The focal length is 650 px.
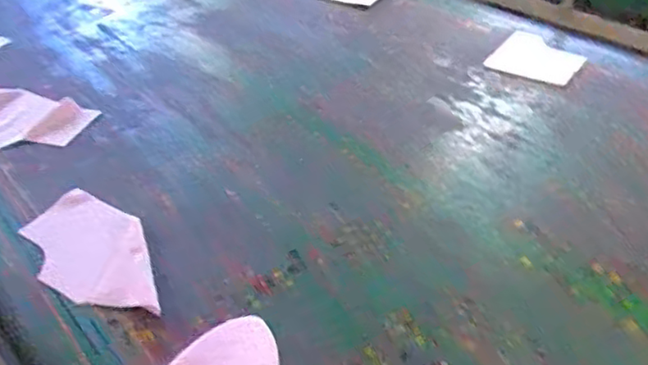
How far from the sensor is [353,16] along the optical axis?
145.1cm

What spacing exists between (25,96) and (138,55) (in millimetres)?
283

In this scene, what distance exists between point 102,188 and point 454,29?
814 millimetres

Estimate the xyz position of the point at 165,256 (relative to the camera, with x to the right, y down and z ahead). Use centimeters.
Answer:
(-30.3, 14.1, 124.0)

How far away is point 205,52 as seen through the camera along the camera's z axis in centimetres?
141.5

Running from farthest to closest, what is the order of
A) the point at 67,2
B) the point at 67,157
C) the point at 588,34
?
the point at 67,2 > the point at 588,34 > the point at 67,157

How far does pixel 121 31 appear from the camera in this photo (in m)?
1.501

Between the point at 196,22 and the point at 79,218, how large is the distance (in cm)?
75.4

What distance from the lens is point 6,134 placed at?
3.941ft

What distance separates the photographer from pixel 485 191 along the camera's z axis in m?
1.028

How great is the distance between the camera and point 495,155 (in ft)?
3.561

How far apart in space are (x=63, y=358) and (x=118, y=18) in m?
0.938

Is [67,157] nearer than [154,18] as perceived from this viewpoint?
Yes

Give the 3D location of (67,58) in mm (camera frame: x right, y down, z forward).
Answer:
(-579, -280, 1468)

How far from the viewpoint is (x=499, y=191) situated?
3.384 feet

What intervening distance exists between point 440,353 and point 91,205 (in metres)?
0.583

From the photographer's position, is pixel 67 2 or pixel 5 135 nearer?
pixel 5 135

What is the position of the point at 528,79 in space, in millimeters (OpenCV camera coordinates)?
(382, -193, 1237)

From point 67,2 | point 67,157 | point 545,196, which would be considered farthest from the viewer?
point 67,2

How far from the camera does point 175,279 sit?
1.234 metres

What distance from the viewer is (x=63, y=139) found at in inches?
46.95

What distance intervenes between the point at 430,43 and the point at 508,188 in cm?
51.2

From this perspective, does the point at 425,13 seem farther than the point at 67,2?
No
